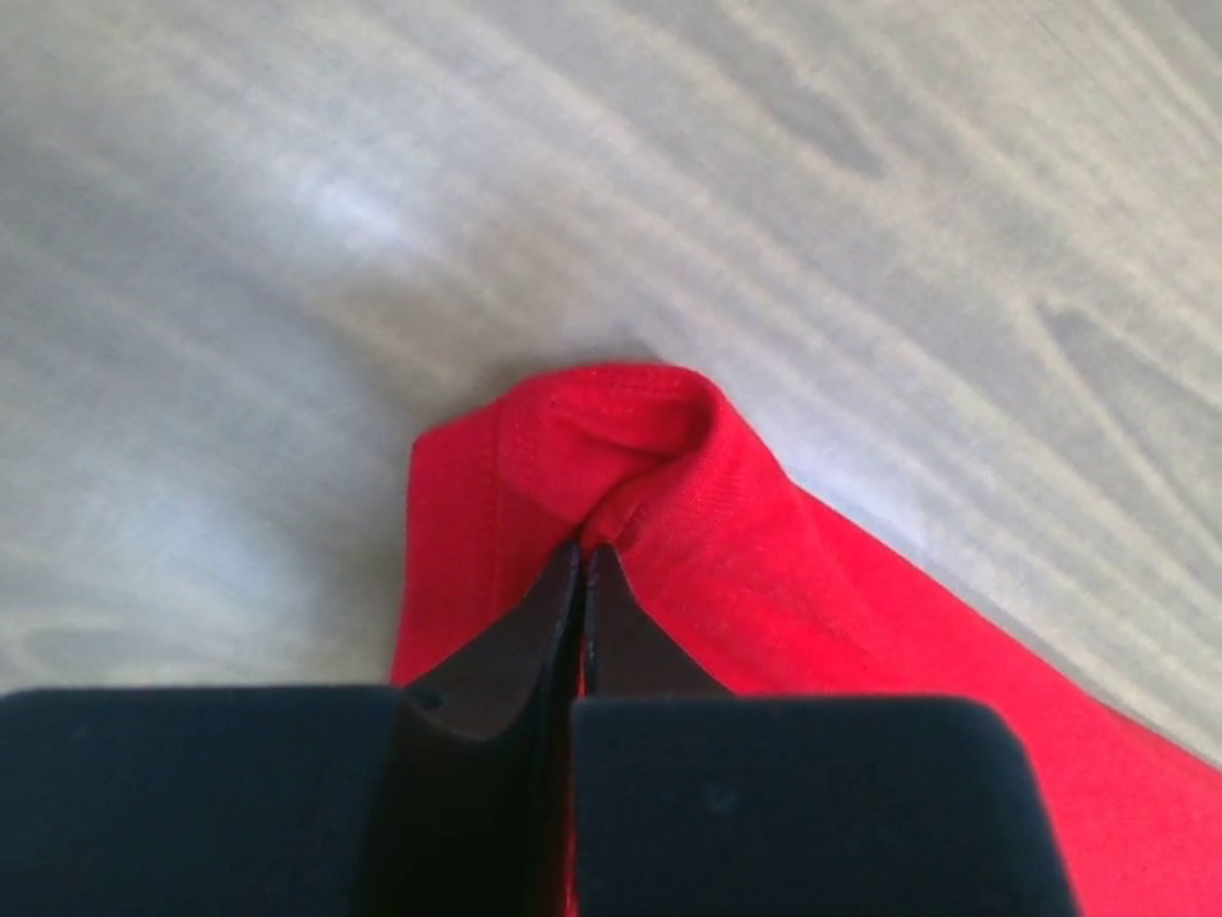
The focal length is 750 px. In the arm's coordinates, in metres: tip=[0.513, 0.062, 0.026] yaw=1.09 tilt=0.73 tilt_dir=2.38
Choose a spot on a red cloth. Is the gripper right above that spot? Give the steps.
Red cloth: pixel (638, 459)
Going straight down, the gripper lands at: (578, 553)
Offset right in the image ~ 0.012 m
Offset up in the image ~ 0.020 m
Image right, in the arm's axes = (cos(yaw), sin(yaw)) = (cos(1.09), sin(1.09)) = (0.462, 0.887)
Image up, in the arm's axes = (-sin(yaw), cos(yaw)) = (-0.887, 0.462)
Move = offset right * image right + offset up * image up = 0.012 * (0.462, 0.887) + 0.020 * (-0.887, 0.462) = (-0.012, 0.020) m
Target = tip + move = (0.513, 0.062) + (-0.012, 0.020) = (0.501, 0.082) m
Length of the move = sqrt((-0.012)**2 + 0.020**2) = 0.023 m
Lined up (within 0.02 m)? 0.023 >= 0.02, so no
